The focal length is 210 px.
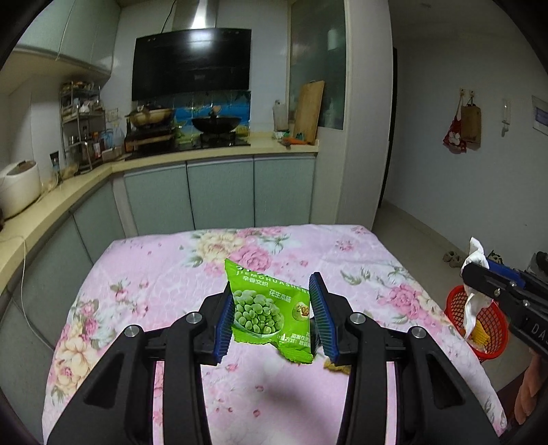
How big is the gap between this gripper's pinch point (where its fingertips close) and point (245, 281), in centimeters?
3.1

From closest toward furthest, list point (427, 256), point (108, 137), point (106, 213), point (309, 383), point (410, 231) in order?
point (309, 383) → point (106, 213) → point (108, 137) → point (427, 256) → point (410, 231)

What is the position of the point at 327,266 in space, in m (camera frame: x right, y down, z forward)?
(0.103, 0.073, 0.385)

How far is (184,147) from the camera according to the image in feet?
3.610

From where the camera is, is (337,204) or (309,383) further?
(337,204)

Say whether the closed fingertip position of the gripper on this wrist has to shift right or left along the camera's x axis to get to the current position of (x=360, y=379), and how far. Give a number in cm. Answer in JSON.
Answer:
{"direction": "right", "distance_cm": 2.4}

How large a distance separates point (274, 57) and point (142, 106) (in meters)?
1.108

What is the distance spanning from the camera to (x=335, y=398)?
0.578 ft

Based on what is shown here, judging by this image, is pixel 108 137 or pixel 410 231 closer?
pixel 108 137

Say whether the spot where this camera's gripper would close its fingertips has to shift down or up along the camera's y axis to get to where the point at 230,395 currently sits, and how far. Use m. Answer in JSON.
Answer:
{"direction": "down", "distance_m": 0.157}

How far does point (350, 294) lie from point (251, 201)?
38.36 inches

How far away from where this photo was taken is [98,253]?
683mm

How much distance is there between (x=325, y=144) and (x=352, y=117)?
250 mm

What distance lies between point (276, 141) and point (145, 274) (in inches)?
47.09

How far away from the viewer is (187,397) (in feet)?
0.124

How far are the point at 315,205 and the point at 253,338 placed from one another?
1.275 m

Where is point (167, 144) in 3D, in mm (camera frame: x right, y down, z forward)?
(-623, -488, 1060)

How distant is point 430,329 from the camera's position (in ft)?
0.778

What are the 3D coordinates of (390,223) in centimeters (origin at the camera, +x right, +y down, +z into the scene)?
(126.0, -3.9, 202.7)

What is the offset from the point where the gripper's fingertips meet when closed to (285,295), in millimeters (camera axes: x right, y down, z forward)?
(7, 1, -24)

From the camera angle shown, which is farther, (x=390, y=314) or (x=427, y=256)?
(x=427, y=256)

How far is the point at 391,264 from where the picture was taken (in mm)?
392

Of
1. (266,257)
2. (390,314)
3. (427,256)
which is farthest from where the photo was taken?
(427,256)

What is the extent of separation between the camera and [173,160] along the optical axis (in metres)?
0.969

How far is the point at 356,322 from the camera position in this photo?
0.069m

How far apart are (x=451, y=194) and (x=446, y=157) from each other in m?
0.364

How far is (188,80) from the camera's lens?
3.630 ft
